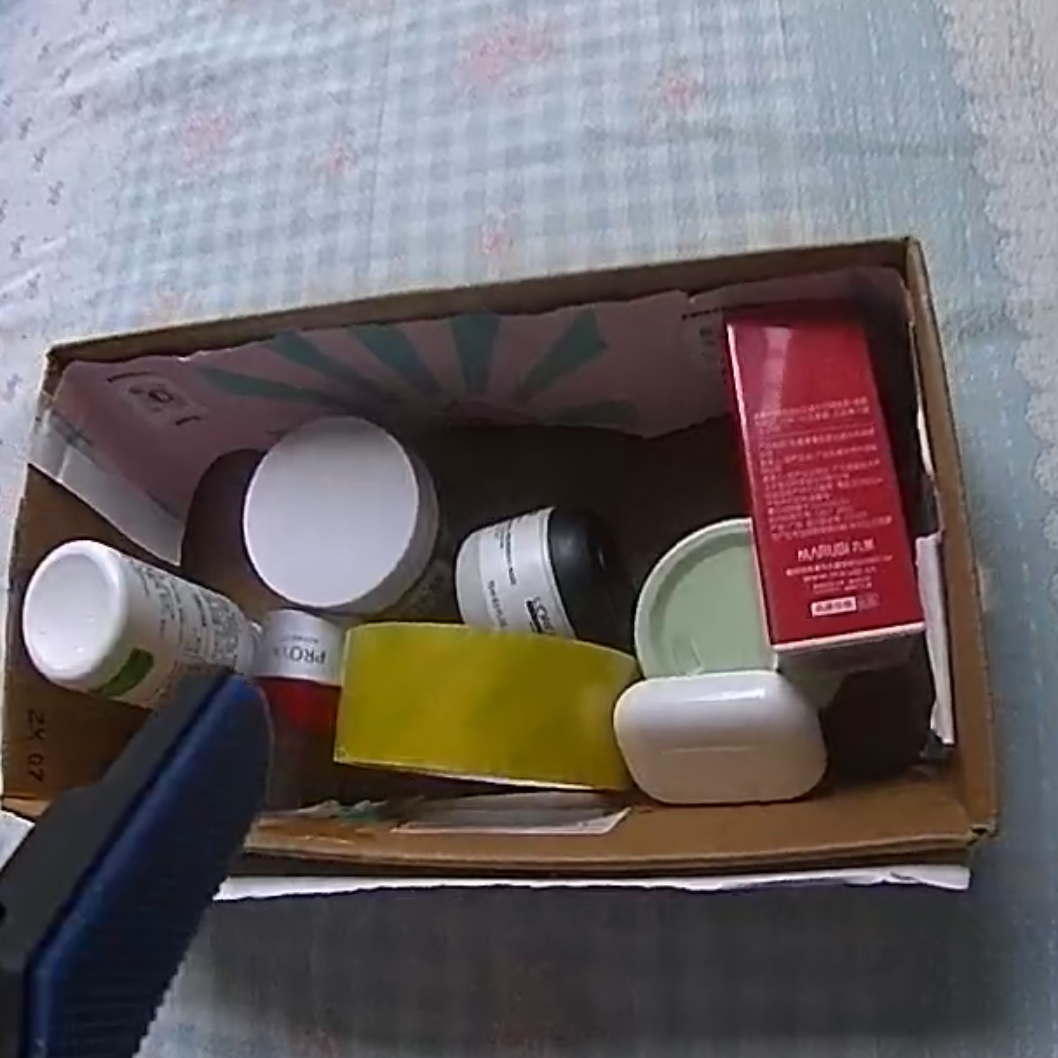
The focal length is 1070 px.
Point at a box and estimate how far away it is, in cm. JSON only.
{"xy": [574, 386], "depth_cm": 37.2}
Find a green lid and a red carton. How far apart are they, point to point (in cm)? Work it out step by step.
Green lid: pixel (699, 607), depth ~ 33.4 cm
Red carton: pixel (835, 560), depth ~ 28.7 cm
Gap across the image ~ 4.2 cm
Depth gap = 33.4 - 28.7 = 4.7 cm
Total distance = sqrt(gap across the image**2 + depth gap**2) = sqrt(4.2**2 + 4.7**2) = 6.3 cm
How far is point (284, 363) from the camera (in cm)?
36.2
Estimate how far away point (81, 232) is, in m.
0.517
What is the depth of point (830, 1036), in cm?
30.4
